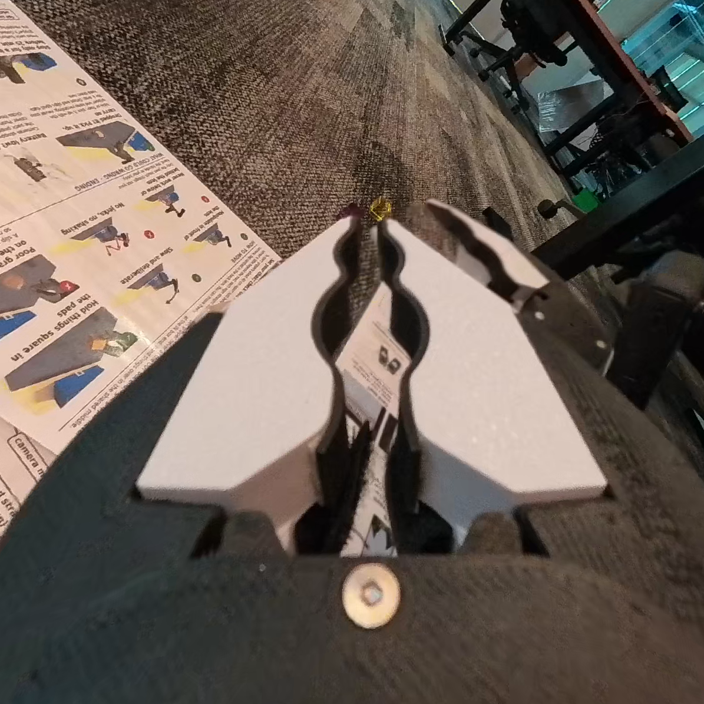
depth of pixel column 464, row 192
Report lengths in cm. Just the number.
111.1

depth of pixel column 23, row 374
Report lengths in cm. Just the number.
28.9

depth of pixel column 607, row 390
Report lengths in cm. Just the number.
7.9

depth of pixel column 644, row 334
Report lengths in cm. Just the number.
22.1

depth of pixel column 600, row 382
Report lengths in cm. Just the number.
8.1

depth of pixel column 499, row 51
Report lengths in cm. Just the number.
288.5

